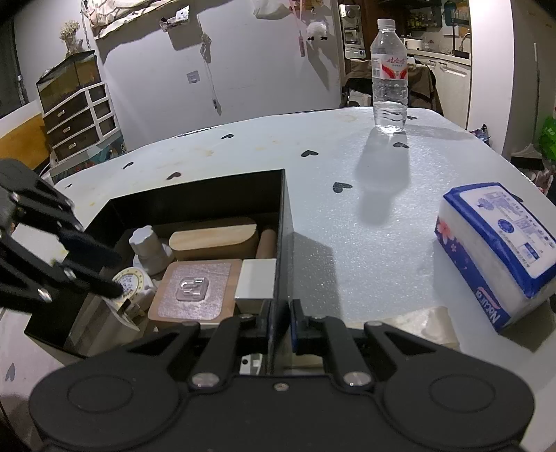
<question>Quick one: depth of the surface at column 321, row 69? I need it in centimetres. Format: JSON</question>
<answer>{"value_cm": 96.0}</answer>
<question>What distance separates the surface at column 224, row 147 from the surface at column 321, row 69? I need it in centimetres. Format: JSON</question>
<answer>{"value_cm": 81.4}</answer>
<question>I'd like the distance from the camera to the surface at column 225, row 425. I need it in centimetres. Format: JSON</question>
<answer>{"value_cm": 4.1}</answer>
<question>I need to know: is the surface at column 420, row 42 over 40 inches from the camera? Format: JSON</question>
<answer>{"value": true}</answer>
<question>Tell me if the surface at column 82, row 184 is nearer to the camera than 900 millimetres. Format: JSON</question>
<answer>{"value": true}</answer>
